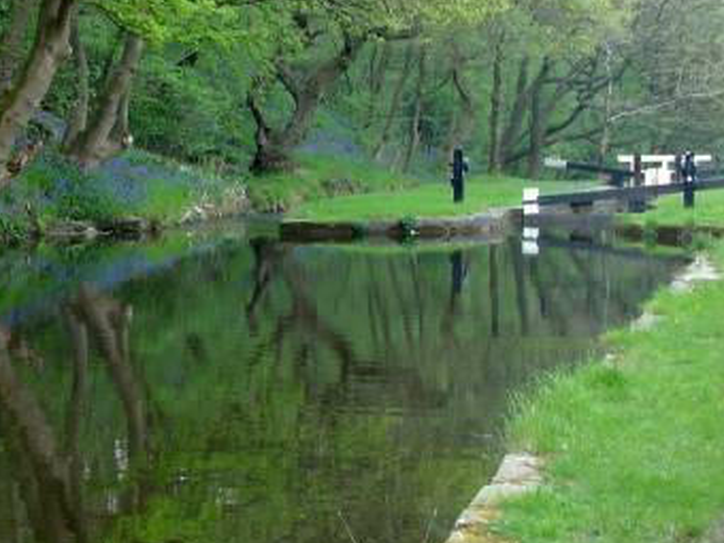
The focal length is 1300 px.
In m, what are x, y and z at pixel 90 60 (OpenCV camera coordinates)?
(-6.39, -4.96, 30.40)

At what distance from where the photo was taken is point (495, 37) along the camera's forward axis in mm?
37787

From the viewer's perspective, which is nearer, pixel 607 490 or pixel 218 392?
pixel 607 490

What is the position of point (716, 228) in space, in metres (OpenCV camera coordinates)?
(7.15, -0.86, 26.05)

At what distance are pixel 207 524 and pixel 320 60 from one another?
104 ft

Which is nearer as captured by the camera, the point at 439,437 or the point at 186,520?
the point at 186,520

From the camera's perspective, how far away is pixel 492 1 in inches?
1084

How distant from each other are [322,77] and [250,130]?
5.73 meters

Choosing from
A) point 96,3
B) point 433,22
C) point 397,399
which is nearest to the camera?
point 397,399

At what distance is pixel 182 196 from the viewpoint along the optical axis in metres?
30.4

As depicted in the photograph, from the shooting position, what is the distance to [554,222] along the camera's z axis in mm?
32174

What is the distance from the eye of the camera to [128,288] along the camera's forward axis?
18.3 metres

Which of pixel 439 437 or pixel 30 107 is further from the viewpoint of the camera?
pixel 30 107

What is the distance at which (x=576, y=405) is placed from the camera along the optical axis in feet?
30.9

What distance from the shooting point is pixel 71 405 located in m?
10.7

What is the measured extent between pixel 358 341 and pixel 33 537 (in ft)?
23.4

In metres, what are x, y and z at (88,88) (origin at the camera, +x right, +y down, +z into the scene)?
(-6.09, -4.08, 28.78)

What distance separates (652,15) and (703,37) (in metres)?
2.62

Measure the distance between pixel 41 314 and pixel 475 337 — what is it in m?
5.23

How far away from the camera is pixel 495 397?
440 inches

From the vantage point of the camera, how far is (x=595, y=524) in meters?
6.69

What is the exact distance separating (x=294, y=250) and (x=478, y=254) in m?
3.44

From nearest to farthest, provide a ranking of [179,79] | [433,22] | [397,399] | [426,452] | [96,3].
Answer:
[426,452] → [397,399] → [96,3] → [433,22] → [179,79]
